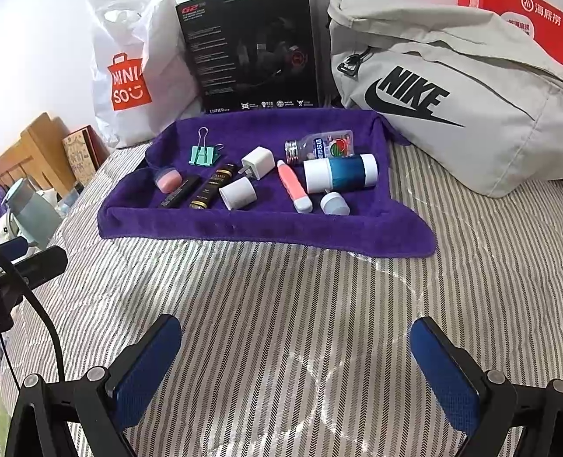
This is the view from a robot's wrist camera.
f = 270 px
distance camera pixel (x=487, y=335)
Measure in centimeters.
16.3 centimeters
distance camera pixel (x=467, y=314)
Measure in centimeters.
18.0 centimeters
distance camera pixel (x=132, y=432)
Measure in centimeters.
15.7 centimeters
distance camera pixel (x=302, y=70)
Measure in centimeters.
36.9 centimeters
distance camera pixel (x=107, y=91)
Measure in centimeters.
37.2 centimeters
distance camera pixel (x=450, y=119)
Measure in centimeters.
23.5 centimeters
